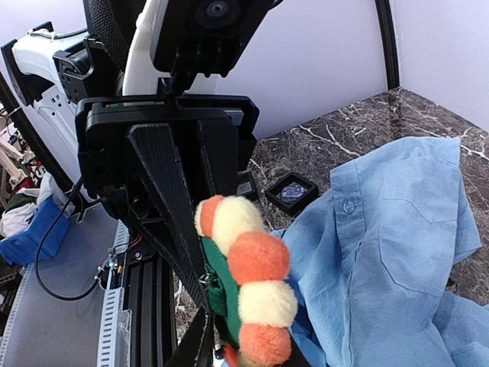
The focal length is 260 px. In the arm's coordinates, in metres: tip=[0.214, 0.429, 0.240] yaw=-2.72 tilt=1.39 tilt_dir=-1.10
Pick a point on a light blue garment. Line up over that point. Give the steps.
Light blue garment: pixel (376, 246)
Going straight down, the gripper lands at: (238, 316)
Gap right in the image: about 0.090 m
Gap up in the image: about 0.075 m
Image right, in the arm's axes = (cos(yaw), sin(yaw)) = (cos(-2.72), sin(-2.72)) = (-0.912, -0.409)
Image up, in the arm's axes = (-sin(yaw), cos(yaw)) = (0.409, -0.912)
Move = gap right * image right + gap up * image up = 0.090 * (-0.912, -0.409) + 0.075 * (0.409, -0.912) = (-0.051, -0.105) m
Target = tip + move = (0.214, 0.429) + (-0.051, -0.105) = (0.163, 0.324) m
Length of the move = sqrt((-0.051)^2 + (-0.105)^2) = 0.117 m
Lined up before moving (within 0.02 m)? 0.117 >= 0.02, so no
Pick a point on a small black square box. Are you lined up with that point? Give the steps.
Small black square box: pixel (294, 191)
Going straight down, the gripper lands at: (238, 316)
Gap right in the image: about 0.042 m
Gap up in the image: about 0.309 m
Image right, in the arm's axes = (cos(yaw), sin(yaw)) = (cos(-2.72), sin(-2.72)) = (-0.912, -0.409)
Image up, in the arm's axes = (-sin(yaw), cos(yaw)) = (0.409, -0.912)
Move = gap right * image right + gap up * image up = 0.042 * (-0.912, -0.409) + 0.309 * (0.409, -0.912) = (0.088, -0.299) m
Target = tip + move = (0.214, 0.429) + (0.088, -0.299) = (0.302, 0.130) m
Length of the move = sqrt(0.088^2 + (-0.299)^2) = 0.312 m
Lined up (within 0.02 m)? 0.312 >= 0.02, so no
